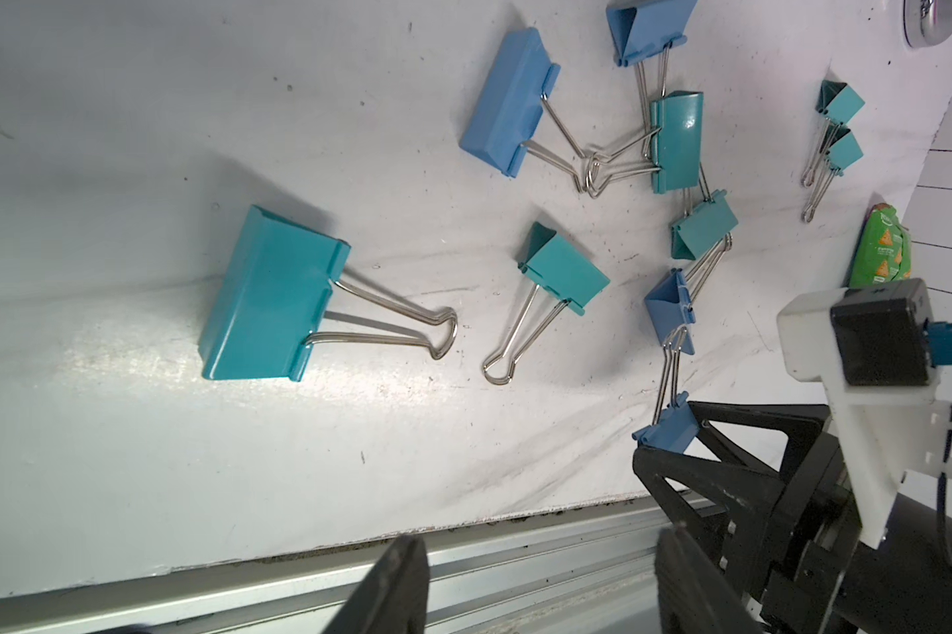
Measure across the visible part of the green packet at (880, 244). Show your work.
Physical span: about 6.2 cm
Edge pixels: (858, 245), (910, 243)
Span in pixels = sqrt((910 - 858)^2 + (245 - 243)^2) = 52 px
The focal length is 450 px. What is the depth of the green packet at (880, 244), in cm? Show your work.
Depth = focal length * physical span / span in pixels = 450 * 6.2 / 52 = 53.7 cm
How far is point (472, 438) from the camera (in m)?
0.24
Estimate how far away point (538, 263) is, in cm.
21.9
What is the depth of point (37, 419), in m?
0.13
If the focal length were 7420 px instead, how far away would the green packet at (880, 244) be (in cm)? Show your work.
Depth = focal length * physical span / span in pixels = 7420 * 6.2 / 52 = 884.7 cm
